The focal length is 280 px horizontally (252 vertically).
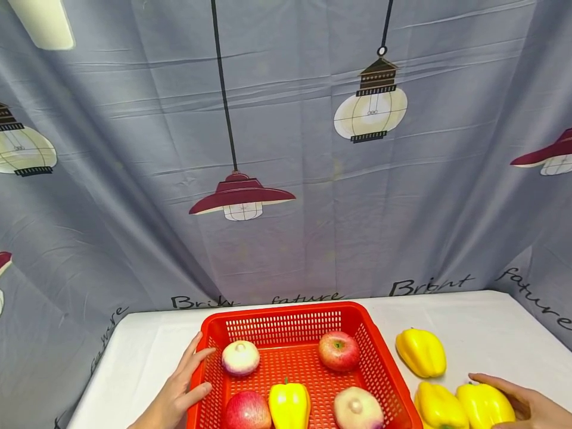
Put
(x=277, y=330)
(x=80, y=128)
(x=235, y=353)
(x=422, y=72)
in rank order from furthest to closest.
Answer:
(x=277, y=330)
(x=235, y=353)
(x=422, y=72)
(x=80, y=128)

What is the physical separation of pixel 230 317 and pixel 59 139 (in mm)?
489

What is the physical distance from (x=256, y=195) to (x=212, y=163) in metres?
0.109

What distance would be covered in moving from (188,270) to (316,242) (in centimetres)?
30.3

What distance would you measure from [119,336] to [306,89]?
745 millimetres

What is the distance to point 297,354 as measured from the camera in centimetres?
62.0

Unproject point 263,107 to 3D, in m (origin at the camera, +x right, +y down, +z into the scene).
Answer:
(-0.036, -0.189, 0.446)

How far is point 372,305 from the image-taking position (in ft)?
2.447

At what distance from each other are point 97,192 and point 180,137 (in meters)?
0.180

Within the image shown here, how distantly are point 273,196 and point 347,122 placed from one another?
0.624ft

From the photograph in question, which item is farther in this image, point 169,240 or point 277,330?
point 277,330

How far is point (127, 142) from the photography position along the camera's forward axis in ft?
1.398

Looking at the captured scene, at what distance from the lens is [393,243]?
2.180ft

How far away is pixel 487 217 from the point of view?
64.0 centimetres

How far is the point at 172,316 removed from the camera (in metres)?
0.712

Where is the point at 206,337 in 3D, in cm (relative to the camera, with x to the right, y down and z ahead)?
(-16.2, 27.7, 55.4)

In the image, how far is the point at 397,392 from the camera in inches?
18.45

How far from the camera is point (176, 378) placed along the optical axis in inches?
18.65

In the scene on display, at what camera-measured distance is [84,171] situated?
1.391 feet

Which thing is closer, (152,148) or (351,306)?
(152,148)

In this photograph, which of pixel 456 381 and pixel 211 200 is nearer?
pixel 211 200

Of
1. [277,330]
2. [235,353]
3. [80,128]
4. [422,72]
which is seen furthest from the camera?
[277,330]

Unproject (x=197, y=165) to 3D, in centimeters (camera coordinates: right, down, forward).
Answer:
(-15.4, -9.4, 47.3)
